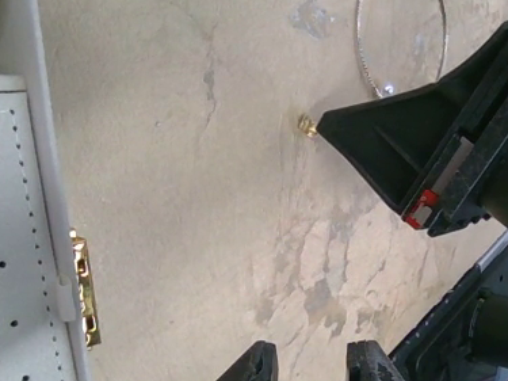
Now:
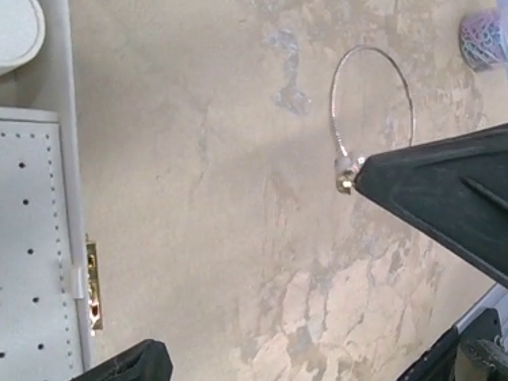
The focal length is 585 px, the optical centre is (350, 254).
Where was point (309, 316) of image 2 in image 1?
[328, 268]
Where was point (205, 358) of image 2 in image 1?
[216, 325]
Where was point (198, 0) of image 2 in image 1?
out of view
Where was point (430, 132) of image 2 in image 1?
[462, 50]
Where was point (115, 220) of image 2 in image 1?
[109, 178]
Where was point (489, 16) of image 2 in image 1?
out of view
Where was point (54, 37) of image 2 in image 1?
out of view
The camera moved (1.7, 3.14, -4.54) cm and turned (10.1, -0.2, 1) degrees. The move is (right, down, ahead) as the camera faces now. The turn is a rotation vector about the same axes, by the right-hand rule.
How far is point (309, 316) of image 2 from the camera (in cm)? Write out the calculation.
Match in image 1: (328, 268)
Lens distortion: small
With the camera's turn undone = (328, 268) rotated by (-10.1, 0.2, -1) degrees = (331, 373)
Disparity in y = 373 - 316 = 57 px
Pixels from centre = 373 - 254 = 119 px
Depth = (focal length · move down - pixels from centre · move ahead) / disparity = (585 · 3.14 - 119 · (-4.54)) / 57 = (1836.9 - (-540.26)) / 57 = 2377.16 / 57 = 41.7 cm
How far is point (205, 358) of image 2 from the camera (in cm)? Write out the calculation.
Match in image 1: (216, 325)
Lens distortion: small
With the camera's turn undone = (216, 325) rotated by (-10.1, 0.2, -1) degrees = (215, 435)
Disparity in y = 435 - 358 = 77 px
Pixels from centre = 435 - 254 = 181 px
Depth = (focal length · move down - pixels from centre · move ahead) / disparity = (585 · 3.14 - 181 · (-4.54)) / 77 = (1836.9 - (-821.74)) / 77 = 2658.64 / 77 = 34.5 cm
